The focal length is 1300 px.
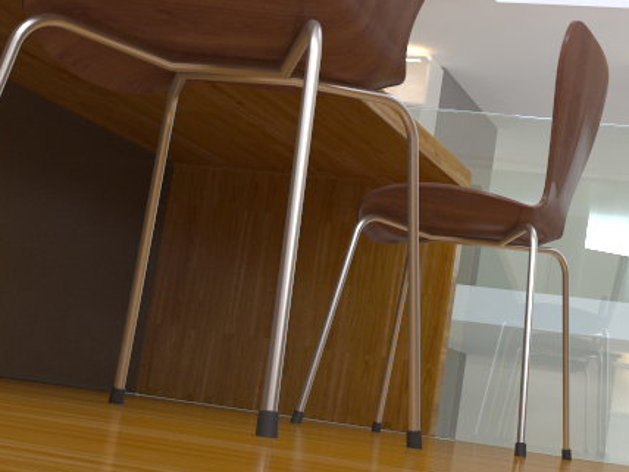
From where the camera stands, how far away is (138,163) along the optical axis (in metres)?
3.03

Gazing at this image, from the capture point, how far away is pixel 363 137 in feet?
8.35

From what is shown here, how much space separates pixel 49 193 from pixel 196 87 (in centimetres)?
51

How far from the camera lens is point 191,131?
2.76 meters

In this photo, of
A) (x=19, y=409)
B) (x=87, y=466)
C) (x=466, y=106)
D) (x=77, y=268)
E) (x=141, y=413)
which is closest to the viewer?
(x=87, y=466)

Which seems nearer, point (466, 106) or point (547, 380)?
point (547, 380)

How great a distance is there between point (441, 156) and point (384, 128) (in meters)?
0.32

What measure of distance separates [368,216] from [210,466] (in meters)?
1.64

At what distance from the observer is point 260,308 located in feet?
9.97

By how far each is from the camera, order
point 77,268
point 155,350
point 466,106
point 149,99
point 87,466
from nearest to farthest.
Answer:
point 87,466
point 149,99
point 77,268
point 155,350
point 466,106

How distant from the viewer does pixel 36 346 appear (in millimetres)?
2712

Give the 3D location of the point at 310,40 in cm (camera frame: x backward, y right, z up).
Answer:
(-112, 0, 17)

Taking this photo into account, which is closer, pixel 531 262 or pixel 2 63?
pixel 2 63

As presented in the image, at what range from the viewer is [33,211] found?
2.66 m

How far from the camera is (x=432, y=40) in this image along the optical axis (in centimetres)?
938

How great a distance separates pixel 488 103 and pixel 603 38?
2.28 metres

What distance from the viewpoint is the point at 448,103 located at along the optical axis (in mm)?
10229

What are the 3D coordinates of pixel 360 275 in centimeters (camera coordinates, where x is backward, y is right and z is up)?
(-297, 11, -9)

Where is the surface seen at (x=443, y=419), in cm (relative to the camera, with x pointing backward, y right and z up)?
(-296, 29, -42)

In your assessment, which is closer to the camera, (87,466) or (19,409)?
(87,466)

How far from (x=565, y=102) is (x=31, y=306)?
3.97 ft

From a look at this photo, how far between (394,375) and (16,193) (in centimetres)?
90

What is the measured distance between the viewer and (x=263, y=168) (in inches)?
120
